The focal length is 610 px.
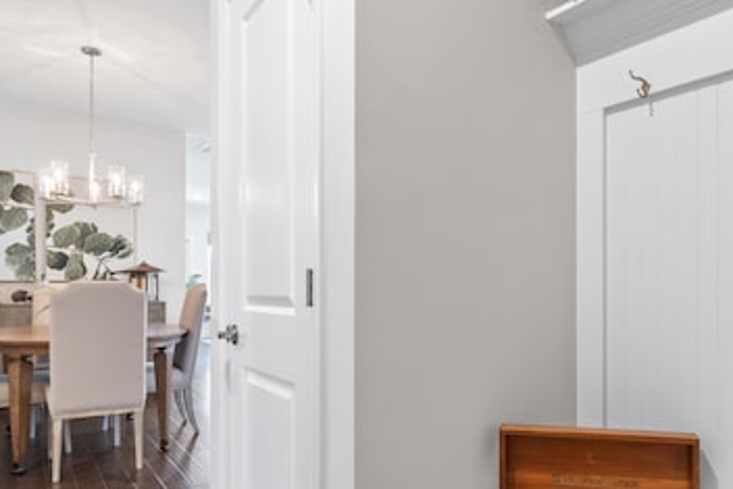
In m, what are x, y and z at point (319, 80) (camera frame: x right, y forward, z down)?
(-0.09, 1.42, -0.37)

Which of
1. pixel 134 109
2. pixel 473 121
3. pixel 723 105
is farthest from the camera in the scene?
pixel 134 109

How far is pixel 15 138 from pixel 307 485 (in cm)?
557

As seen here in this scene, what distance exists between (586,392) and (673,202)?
537 mm

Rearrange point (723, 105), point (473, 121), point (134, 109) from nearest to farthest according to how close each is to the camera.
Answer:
1. point (723, 105)
2. point (473, 121)
3. point (134, 109)

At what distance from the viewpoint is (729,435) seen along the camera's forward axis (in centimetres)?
118

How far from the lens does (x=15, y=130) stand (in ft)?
19.6

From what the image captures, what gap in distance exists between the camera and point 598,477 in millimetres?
1274

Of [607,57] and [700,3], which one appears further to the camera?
[607,57]

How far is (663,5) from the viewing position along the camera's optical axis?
128 cm

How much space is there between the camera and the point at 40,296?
4.79 m

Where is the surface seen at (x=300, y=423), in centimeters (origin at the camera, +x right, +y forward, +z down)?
(-14, 149, 43)

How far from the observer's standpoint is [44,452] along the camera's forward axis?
4.07 m

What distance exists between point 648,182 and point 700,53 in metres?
0.30

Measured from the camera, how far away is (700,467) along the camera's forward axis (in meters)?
1.24

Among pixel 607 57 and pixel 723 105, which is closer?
pixel 723 105

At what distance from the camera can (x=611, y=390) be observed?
1444 millimetres

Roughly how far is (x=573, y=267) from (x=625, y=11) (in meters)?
0.64

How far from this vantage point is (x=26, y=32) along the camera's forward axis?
13.9ft

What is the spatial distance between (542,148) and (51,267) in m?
5.54

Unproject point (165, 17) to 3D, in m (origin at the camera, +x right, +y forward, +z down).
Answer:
(-1.14, 3.89, -1.34)

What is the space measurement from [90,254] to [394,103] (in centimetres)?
548
